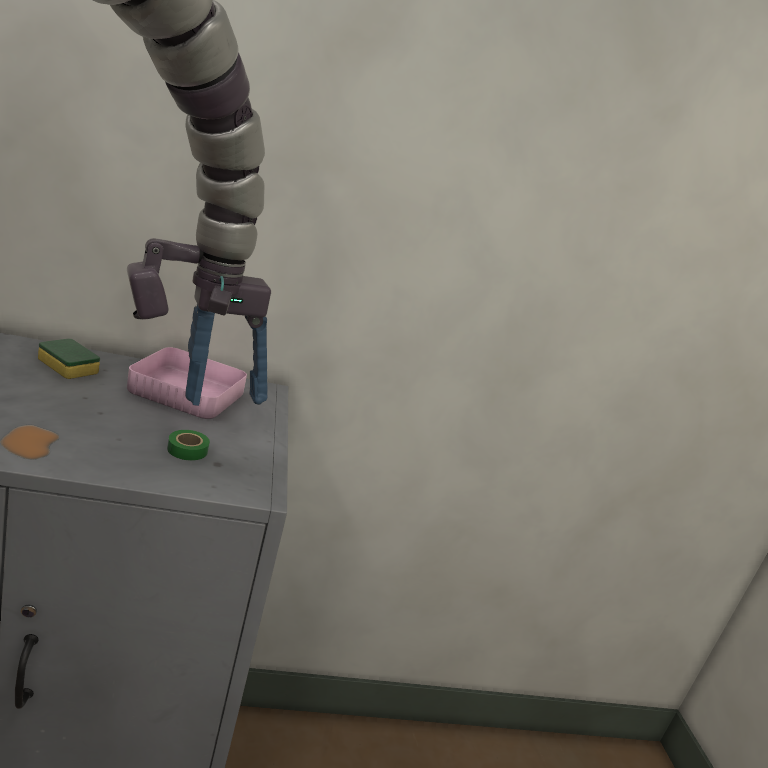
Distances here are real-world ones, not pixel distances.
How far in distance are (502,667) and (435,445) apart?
2.348 ft

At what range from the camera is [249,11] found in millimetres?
1130

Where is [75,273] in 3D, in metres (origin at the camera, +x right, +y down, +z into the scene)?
(-0.572, -0.205, 1.266)

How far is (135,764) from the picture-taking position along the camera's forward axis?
1153 mm

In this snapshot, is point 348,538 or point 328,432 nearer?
point 328,432

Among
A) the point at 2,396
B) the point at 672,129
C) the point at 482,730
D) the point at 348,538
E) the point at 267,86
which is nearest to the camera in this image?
the point at 2,396

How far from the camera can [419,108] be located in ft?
4.013

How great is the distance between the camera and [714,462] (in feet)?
5.329

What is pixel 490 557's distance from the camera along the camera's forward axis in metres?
1.658

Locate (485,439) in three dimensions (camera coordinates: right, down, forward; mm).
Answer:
(226, 124, 1521)

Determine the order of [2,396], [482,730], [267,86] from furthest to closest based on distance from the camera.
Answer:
[482,730]
[267,86]
[2,396]

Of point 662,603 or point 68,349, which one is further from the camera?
point 662,603

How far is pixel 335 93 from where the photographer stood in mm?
1196

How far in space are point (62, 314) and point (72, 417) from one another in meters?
0.313

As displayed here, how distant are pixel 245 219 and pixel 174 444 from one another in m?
0.367

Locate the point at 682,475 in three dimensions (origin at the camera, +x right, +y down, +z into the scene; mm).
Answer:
(712, 218, 1628)

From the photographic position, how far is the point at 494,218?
4.333 ft

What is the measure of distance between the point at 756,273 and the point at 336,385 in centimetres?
91.4

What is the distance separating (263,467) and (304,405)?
36.1 centimetres

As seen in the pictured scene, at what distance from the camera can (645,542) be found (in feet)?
5.573

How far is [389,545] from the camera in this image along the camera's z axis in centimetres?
160.6

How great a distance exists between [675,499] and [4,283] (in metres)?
1.533
